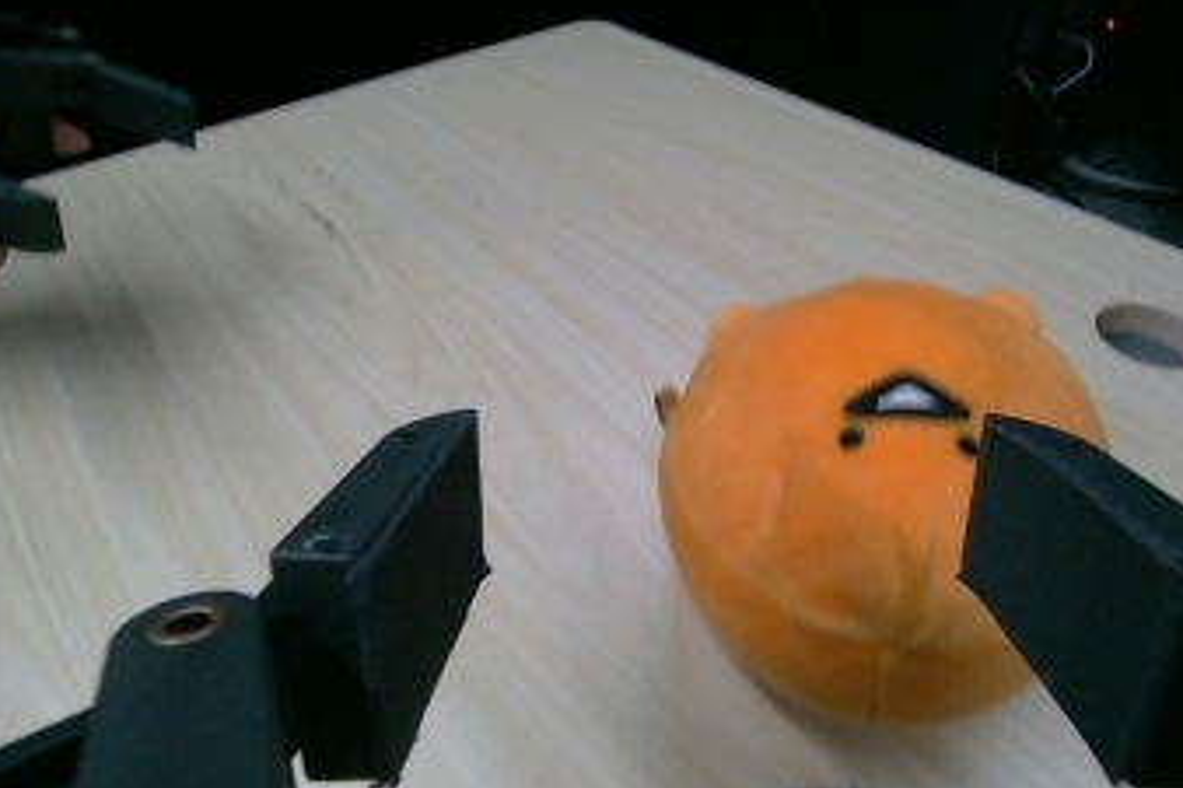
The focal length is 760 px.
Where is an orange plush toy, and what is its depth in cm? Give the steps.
Pixel: (848, 379)
Endpoints: (882, 281), (882, 719)
Size in pixels = 719 - 281 = 438 px
Real size ≈ 11.5 cm
Distance = focal length · real size / size in pixels = 760 · 11.5 / 438 = 20.0 cm
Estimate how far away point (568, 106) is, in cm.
55.7
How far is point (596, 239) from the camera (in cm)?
42.6
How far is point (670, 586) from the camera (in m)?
0.265
